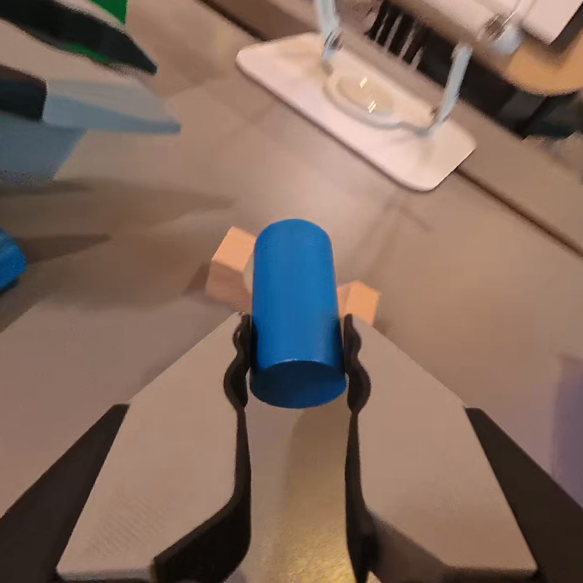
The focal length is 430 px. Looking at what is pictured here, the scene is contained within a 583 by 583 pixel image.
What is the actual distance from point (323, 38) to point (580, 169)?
10.026 feet

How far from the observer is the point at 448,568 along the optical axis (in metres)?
0.06

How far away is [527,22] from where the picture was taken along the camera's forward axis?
293 mm

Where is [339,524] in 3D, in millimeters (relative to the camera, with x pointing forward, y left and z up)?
(182, -22, -107)

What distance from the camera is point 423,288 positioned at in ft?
1.03

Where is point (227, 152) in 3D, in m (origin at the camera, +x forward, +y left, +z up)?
(0.349, 0.047, 0.099)

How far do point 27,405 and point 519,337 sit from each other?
0.31 meters

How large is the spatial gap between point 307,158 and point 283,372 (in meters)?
0.29

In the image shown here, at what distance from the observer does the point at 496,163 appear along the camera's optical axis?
0.50 m

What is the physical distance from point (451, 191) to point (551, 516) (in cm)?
39.5

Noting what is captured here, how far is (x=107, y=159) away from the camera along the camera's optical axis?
0.30 metres

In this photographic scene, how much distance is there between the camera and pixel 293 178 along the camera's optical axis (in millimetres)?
354

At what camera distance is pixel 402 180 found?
0.40m

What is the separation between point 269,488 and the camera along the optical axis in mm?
184
